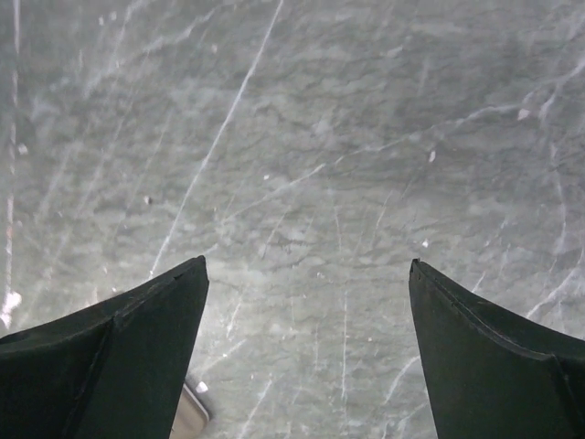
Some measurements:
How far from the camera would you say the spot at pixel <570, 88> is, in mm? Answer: The distance from the camera to the spot at pixel <570, 88> is 280mm.
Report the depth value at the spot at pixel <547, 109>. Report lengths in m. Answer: The spot at pixel <547, 109> lies at roughly 0.283m from the camera.
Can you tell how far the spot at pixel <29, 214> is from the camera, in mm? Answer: The estimated depth of the spot at pixel <29, 214> from the camera is 342mm.
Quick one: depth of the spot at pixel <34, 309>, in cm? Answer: The range from the camera to the spot at pixel <34, 309> is 34.8cm.
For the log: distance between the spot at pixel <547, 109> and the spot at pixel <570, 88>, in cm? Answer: The spot at pixel <570, 88> lies at a distance from the spot at pixel <547, 109> of about 2.3cm.
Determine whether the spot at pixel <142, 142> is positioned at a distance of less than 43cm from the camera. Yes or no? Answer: Yes.
